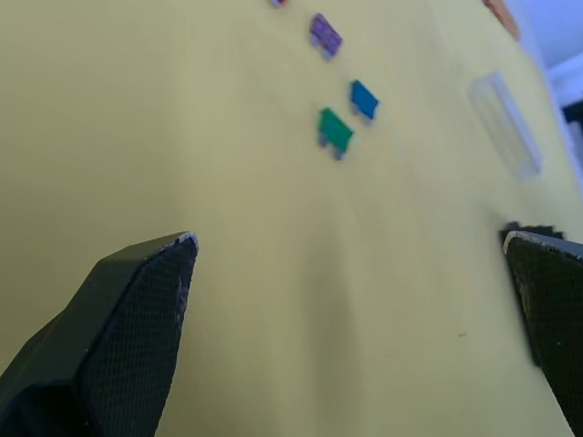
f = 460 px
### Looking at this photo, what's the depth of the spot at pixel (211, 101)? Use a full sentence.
The camera sees the spot at pixel (211, 101) at a depth of 15.8 cm.

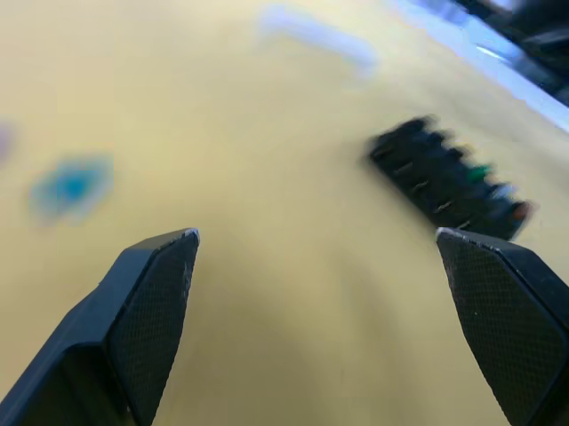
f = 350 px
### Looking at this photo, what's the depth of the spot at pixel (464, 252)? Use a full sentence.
The camera sees the spot at pixel (464, 252) at a depth of 8.8 cm.

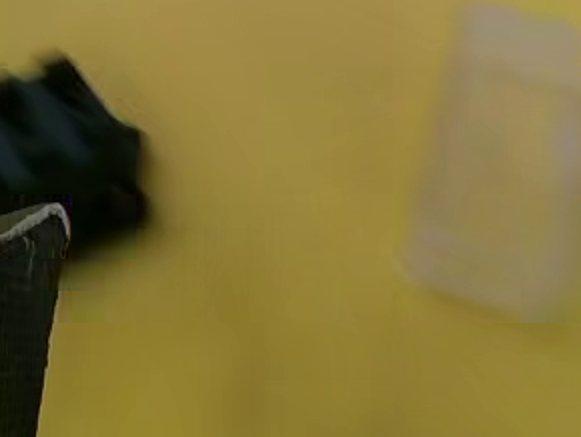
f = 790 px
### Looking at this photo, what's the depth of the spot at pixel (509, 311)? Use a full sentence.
The camera sees the spot at pixel (509, 311) at a depth of 19.5 cm.

